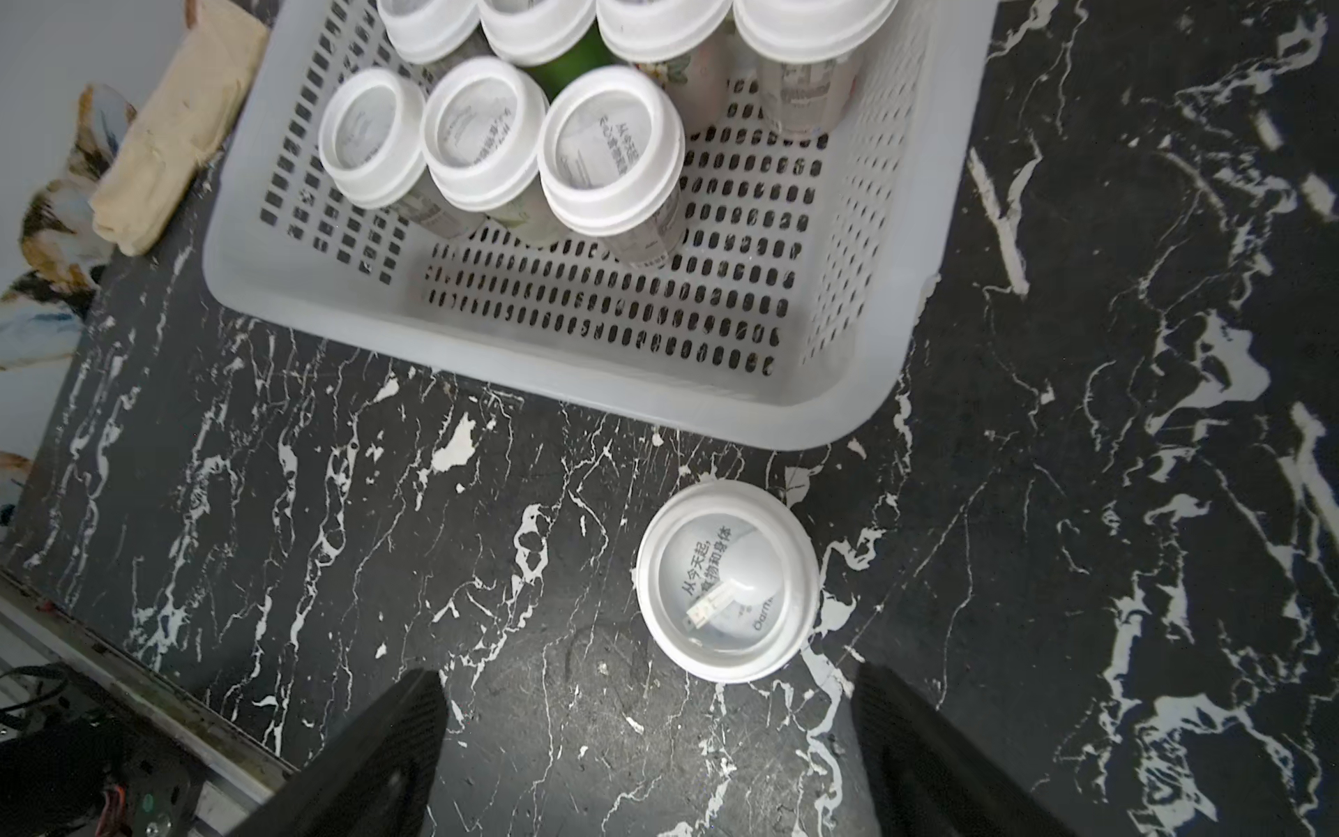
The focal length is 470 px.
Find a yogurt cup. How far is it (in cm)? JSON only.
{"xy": [611, 137], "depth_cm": 22.5}
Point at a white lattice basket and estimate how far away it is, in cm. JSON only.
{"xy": [750, 344], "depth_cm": 26.2}
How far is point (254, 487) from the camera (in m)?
0.361
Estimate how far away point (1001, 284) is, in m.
0.236
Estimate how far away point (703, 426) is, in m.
0.161
